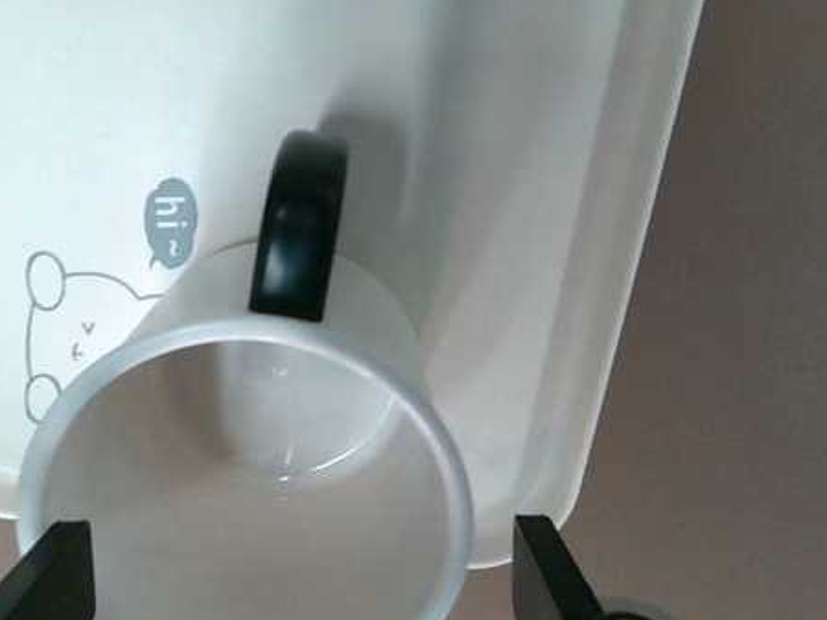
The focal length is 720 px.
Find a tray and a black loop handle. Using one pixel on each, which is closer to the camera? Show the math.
Tray: pixel (89, 37), depth ≈ 20.8 cm
Black loop handle: pixel (301, 221), depth ≈ 14.3 cm
Depths: 14.3 < 20.8
Closer to the camera: black loop handle
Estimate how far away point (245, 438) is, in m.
0.237
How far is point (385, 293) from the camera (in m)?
0.222
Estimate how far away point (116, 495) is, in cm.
18.7
